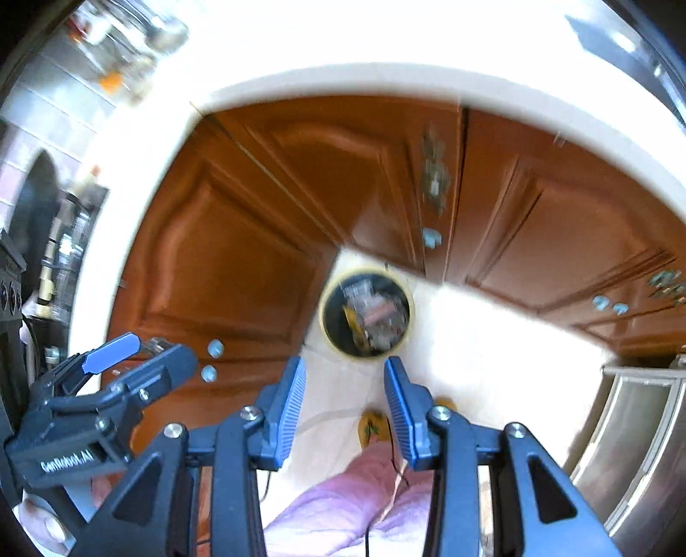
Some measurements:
### Which one is more in the foreground, the spot at pixel <324, 104> or the spot at pixel <232, 253>?
the spot at pixel <324, 104>

### The spot at pixel <392, 190> nearer to the lens than the spot at pixel <547, 354>? Write 1 for yes and 0 for no.
1

### camera to the spot at pixel <163, 141> distance pls
(Unit: mm)
239 millimetres

### depth from camera for the spot at pixel <398, 325>
(Unit: mm)
718 millimetres

